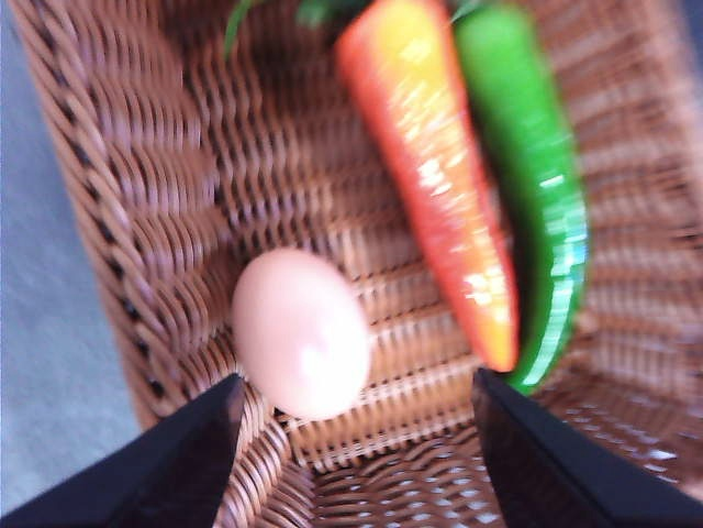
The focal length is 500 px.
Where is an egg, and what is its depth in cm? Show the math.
Location: (299, 319)
Opposite edges: (289, 248), (313, 419)
Span in pixels = sqrt((313 - 289)^2 + (419 - 248)^2) = 173 px
Real span: about 5.6 cm
Depth = focal length * real span / span in pixels = 500 * 5.6 / 173 = 16.2 cm
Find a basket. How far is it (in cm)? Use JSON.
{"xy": [203, 162], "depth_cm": 18.3}
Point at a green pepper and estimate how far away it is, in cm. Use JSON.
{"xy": [513, 98], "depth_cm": 17.6}
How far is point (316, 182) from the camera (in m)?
0.195
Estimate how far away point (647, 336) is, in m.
0.199
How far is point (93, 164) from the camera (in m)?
0.130
